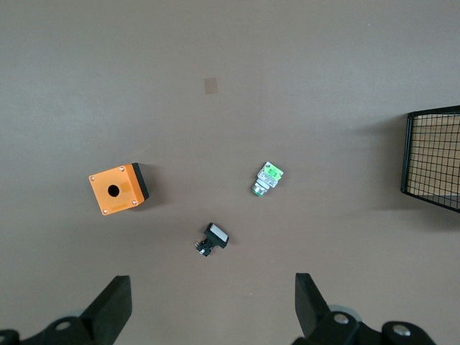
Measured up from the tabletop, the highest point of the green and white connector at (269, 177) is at 2.7 centimetres.
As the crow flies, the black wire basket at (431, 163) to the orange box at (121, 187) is 56.0 centimetres.
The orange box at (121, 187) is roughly 8.8 centimetres across.
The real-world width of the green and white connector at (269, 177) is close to 3.9 centimetres.
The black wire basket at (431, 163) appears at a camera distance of 50.1 centimetres.
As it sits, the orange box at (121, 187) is 6.3 centimetres tall.
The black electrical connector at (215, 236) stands 3.3 centimetres high.
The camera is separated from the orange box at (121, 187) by 49.5 centimetres.
